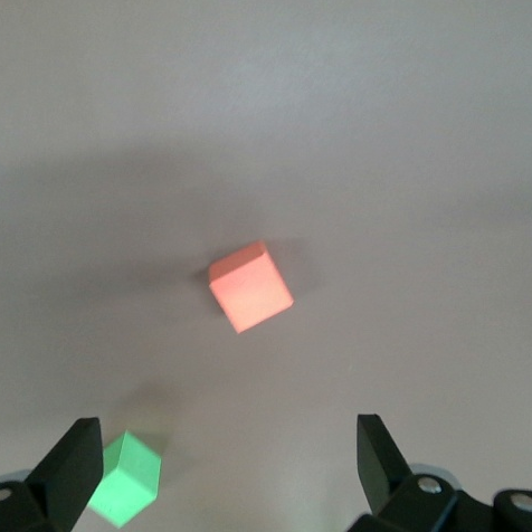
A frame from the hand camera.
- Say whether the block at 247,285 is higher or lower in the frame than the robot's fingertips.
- The block at 247,285 is higher in the frame.
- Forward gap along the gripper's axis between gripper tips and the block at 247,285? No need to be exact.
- It's 26 centimeters.
